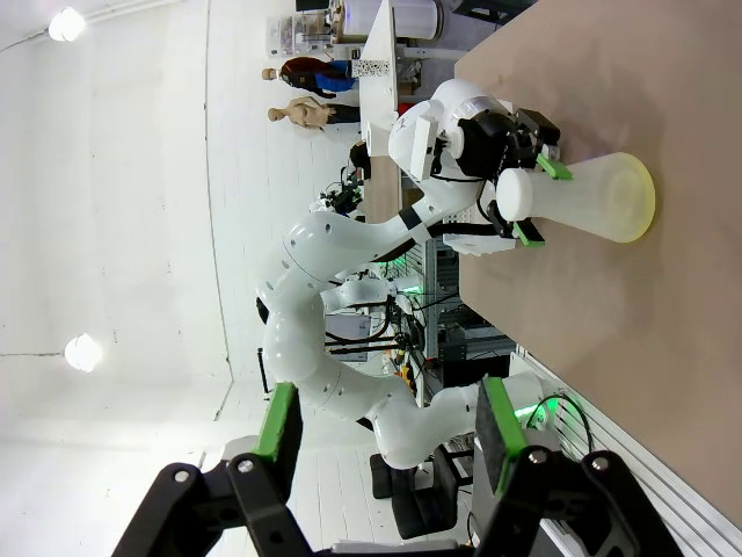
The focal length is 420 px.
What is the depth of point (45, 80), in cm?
346.1
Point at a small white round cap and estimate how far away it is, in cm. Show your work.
Pixel: (514, 194)
Endpoints: (514, 168), (514, 221)
Size in the image = 221 - 168 = 53 px
True size ~ 5.2 cm
Distance from the camera = focal length * true size / size in the image = 420 * 5.2 / 53 = 41.2 cm
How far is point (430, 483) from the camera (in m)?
2.839
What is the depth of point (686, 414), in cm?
33.8
